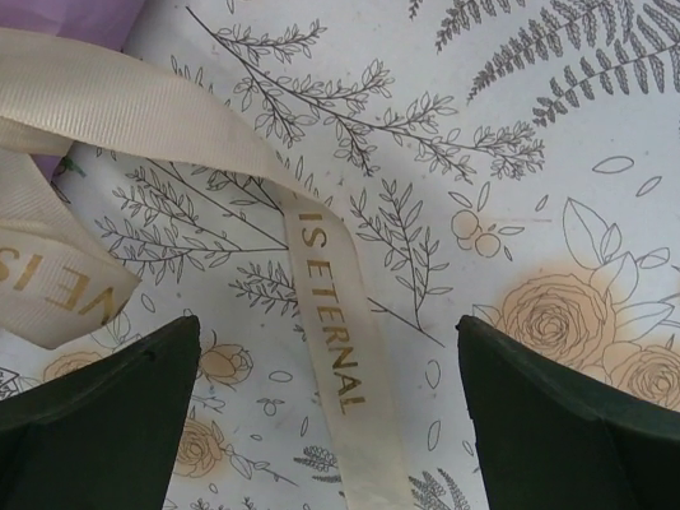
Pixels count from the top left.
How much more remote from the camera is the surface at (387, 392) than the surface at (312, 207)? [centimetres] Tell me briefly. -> It's 2.4 cm farther away.
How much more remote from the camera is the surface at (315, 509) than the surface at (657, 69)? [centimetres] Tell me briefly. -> It's 4.1 cm farther away.
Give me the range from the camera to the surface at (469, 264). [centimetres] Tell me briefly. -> 16.8 cm.
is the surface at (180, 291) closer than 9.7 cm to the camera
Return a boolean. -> false
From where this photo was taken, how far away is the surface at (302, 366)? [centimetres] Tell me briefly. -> 17.9 cm.
